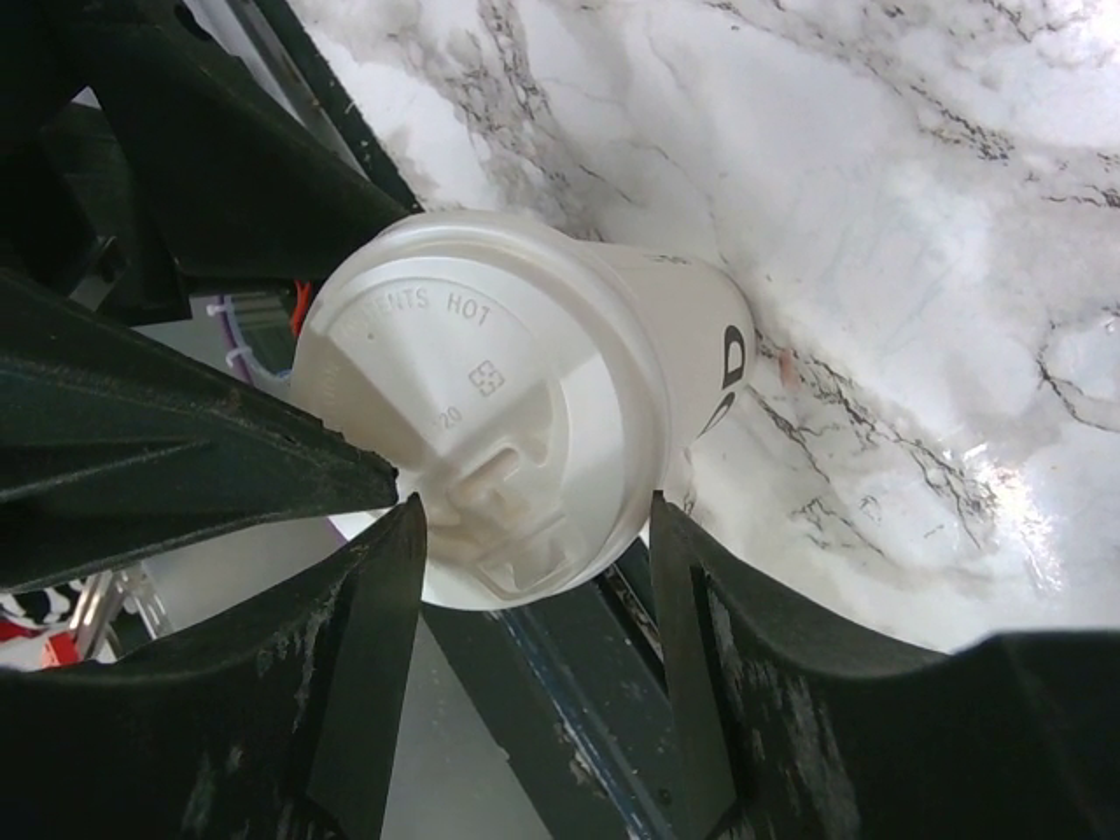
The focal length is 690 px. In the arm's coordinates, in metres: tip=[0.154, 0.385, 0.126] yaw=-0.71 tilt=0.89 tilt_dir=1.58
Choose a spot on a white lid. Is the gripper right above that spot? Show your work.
White lid: pixel (473, 349)
Going straight down, the gripper lands at: (536, 514)
Error right in the image: about -0.005 m
Error up in the image: about 0.037 m
Image right, in the arm's axes = (cos(yaw), sin(yaw)) = (cos(-0.71), sin(-0.71)) = (0.758, -0.652)
Image up, in the arm's axes = (-sin(yaw), cos(yaw)) = (0.652, 0.758)
Move = error right * image right + error up * image up = -0.005 * (0.758, -0.652) + 0.037 * (0.652, 0.758) = (0.020, 0.031) m
Target = tip + move = (0.154, 0.385) + (0.020, 0.031) = (0.174, 0.416) m
Distance to move = sqrt(0.020^2 + 0.031^2) = 0.037 m
Lined up (within 0.02 m)? 0.037 >= 0.02, so no
